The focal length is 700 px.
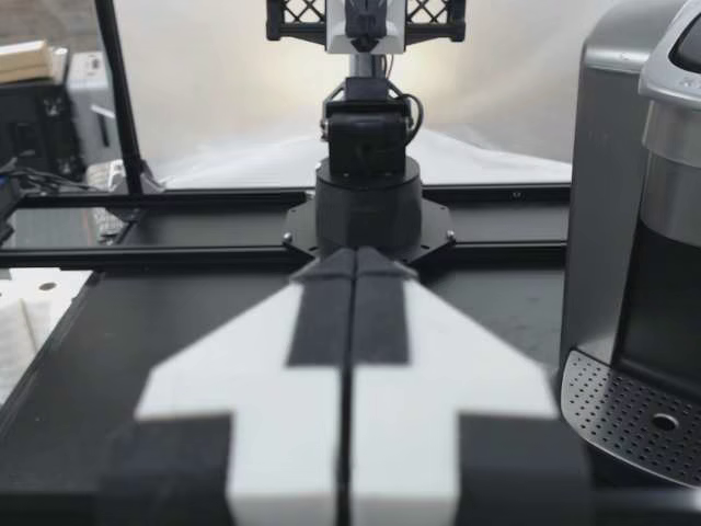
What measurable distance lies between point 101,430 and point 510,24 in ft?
2.569

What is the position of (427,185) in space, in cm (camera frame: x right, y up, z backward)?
(10.7, 11.7, -93.5)

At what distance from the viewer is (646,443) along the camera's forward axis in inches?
19.75

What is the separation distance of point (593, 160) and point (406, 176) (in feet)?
0.897

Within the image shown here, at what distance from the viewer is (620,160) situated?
49.7 centimetres

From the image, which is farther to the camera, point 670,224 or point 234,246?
point 234,246

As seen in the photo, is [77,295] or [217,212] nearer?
[77,295]

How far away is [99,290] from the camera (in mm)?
771

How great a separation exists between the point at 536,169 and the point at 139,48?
1.940 feet

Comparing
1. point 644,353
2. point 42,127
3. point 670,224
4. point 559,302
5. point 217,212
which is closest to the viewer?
point 670,224

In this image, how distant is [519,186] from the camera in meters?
0.934

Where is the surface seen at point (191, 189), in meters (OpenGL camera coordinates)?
(-0.220, 0.119, -0.983)

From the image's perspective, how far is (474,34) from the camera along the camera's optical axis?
1.028 meters

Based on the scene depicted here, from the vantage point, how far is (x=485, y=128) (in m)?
1.093

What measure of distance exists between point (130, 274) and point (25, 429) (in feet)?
0.861

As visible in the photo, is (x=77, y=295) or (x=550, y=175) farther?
(x=550, y=175)

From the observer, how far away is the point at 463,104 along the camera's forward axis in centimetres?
108.8

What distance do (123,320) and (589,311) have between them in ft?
1.485

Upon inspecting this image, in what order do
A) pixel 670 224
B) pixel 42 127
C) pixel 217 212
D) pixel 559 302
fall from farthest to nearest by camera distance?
1. pixel 42 127
2. pixel 217 212
3. pixel 559 302
4. pixel 670 224

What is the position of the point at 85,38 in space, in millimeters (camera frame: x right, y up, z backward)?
(-1041, 934, -2775)

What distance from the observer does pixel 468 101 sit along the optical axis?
3.550 feet

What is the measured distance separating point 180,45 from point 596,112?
66.3 cm

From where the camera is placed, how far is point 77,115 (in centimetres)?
192.3
